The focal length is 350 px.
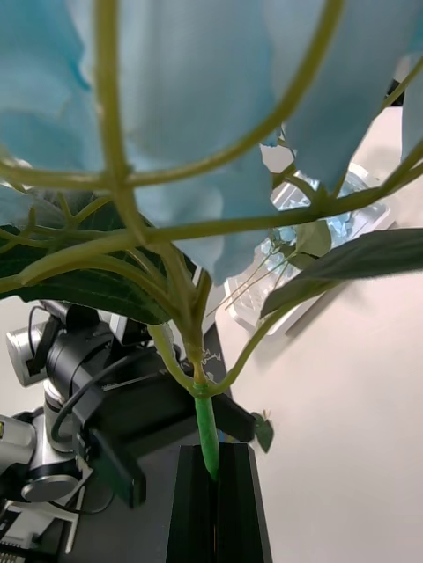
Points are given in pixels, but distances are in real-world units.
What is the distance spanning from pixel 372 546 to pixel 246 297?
0.510 meters

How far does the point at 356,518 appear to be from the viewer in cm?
42.4

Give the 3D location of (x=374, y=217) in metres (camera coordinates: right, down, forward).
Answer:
(0.320, -0.125, 0.661)

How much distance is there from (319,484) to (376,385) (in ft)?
0.536

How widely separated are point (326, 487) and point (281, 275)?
45.9 centimetres

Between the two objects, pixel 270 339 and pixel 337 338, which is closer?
pixel 337 338

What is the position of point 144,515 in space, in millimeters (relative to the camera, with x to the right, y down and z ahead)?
(-448, 1655, 2436)

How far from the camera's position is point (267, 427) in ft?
2.074

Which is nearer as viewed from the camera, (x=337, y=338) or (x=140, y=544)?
(x=337, y=338)

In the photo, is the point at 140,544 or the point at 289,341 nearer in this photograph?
the point at 289,341

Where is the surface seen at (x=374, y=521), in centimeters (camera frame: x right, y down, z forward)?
(19.8, 28.3, 40.5)

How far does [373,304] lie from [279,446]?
28.8 cm

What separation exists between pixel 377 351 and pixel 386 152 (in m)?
0.478

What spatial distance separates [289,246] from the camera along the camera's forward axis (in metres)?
0.774

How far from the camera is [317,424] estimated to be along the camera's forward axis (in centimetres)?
54.7

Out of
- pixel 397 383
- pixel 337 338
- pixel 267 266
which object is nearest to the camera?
pixel 397 383

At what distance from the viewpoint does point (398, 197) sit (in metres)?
0.649

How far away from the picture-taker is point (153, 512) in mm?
2336

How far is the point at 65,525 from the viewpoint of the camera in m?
3.550

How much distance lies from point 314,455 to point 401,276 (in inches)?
12.27

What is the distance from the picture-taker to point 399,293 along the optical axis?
539 millimetres

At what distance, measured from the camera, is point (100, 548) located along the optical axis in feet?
9.008

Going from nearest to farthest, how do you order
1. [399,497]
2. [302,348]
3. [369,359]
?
[399,497] < [369,359] < [302,348]
